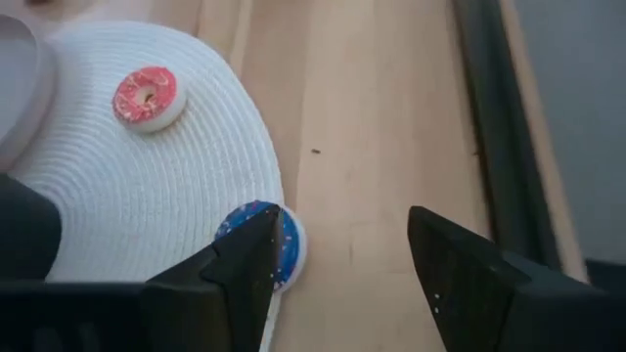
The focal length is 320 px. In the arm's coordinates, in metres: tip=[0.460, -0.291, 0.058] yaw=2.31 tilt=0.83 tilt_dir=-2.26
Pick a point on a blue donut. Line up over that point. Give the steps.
Blue donut: pixel (290, 248)
Going straight down, the gripper lands at: (351, 263)
Gap right in the image ≈ -0.028 m
Gap up in the image ≈ 0.004 m
Image right, in the arm's axes = (cos(yaw), sin(yaw)) = (cos(2.31), sin(2.31)) = (-0.674, 0.739)
Image up, in the arm's axes = (-sin(yaw), cos(yaw)) = (-0.739, -0.674)
Move = gap right × image right + gap up × image up = -0.028 × (-0.674, 0.739) + 0.004 × (-0.739, -0.674) = (0.016, -0.023) m
New position = tip + move = (0.460, -0.291) + (0.016, -0.023) = (0.476, -0.314) m
Length of the move = √(0.016² + (-0.023)²) = 0.028 m
Lined up before the move (within 0.02 m)? 0.028 ≥ 0.02, so no
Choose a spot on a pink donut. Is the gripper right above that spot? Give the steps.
Pink donut: pixel (148, 96)
Going straight down, the gripper lands at: (351, 263)
Gap right in the image ≈ -0.125 m
Gap up in the image ≈ 0.105 m
Image right, in the arm's axes = (cos(yaw), sin(yaw)) = (cos(2.31), sin(2.31)) = (-0.674, 0.739)
Image up, in the arm's axes = (-sin(yaw), cos(yaw)) = (-0.739, -0.674)
Move = gap right × image right + gap up × image up = -0.125 × (-0.674, 0.739) + 0.105 × (-0.739, -0.674) = (0.007, -0.163) m
New position = tip + move = (0.460, -0.291) + (0.007, -0.163) = (0.467, -0.454) m
Length of the move = √(0.007² + (-0.163)²) = 0.163 m
Lined up (within 0.02 m)? 0.163 ≥ 0.02, so no
